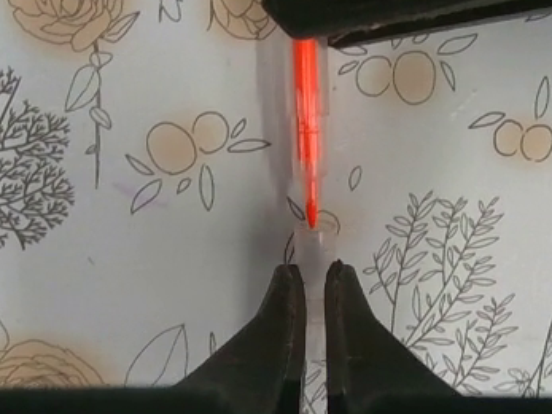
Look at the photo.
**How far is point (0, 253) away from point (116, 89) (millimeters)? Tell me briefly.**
I get 49 mm.

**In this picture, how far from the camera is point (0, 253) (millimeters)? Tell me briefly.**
Close to 156 mm.

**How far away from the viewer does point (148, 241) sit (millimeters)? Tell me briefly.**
Point (148, 241) sits about 157 mm away.

